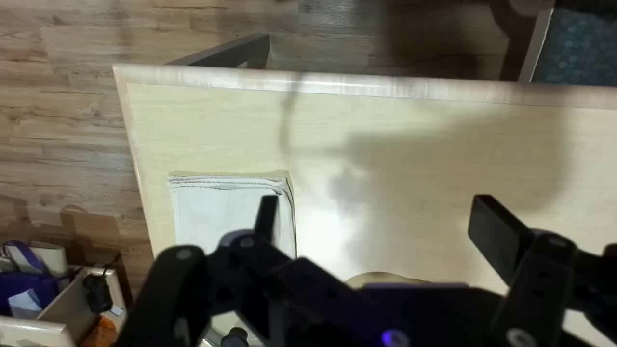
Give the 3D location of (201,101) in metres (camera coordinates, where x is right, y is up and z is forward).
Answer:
(-0.169, 0.113, 0.548)

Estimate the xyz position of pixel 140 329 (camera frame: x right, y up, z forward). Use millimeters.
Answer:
(-38, -35, 79)

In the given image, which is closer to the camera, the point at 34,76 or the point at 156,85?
the point at 156,85

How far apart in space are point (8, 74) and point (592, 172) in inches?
77.09

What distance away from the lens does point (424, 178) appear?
1.836 feet

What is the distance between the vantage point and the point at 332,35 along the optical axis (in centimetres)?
125.5

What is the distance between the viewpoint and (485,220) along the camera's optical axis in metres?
0.148

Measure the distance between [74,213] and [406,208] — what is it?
1779 millimetres

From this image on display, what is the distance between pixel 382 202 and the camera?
58.6 cm

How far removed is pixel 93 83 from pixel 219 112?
1.184 m

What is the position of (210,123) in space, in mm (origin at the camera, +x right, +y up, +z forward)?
(-159, 82, 561)

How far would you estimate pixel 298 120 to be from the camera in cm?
54.2

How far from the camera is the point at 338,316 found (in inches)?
3.02

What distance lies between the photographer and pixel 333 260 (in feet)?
2.135

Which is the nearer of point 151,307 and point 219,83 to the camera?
point 151,307

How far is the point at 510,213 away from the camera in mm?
137

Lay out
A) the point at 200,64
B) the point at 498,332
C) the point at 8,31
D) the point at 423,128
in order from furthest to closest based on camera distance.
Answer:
the point at 8,31
the point at 200,64
the point at 423,128
the point at 498,332

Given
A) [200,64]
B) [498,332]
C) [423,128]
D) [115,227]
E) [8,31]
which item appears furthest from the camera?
[115,227]

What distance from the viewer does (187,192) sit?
611 millimetres

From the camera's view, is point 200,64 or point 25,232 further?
point 25,232

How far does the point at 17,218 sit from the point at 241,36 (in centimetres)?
154.0

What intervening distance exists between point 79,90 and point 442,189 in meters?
1.511

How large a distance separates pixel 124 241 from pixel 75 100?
0.726 metres
